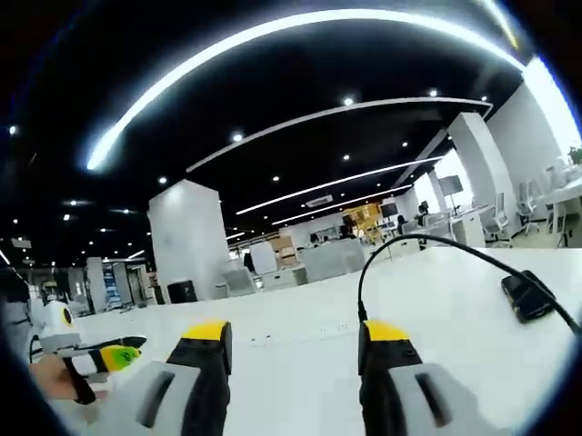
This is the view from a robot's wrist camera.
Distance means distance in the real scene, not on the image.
The distance from the spot at pixel x=162, y=294 to the spot at pixel x=310, y=186 is 4.68 meters.
Between the spot at pixel x=281, y=202 and the spot at pixel x=188, y=259, the distance is 3.50 meters.
Between the spot at pixel x=188, y=259 and the spot at pixel x=281, y=202, the greater distance from the camera belongs to the spot at pixel x=281, y=202.
Depth comparison of the spot at pixel x=310, y=186 and the spot at pixel x=162, y=294: the farther is the spot at pixel x=310, y=186.
Between the spot at pixel x=407, y=159 and the spot at pixel x=359, y=313, the one more in the foreground is the spot at pixel x=359, y=313.
Along the camera's viewing axis, the spot at pixel x=242, y=282 is 2.43 meters out.
The spot at pixel x=242, y=282 and the spot at pixel x=407, y=159 sit about 5.64 meters from each other.
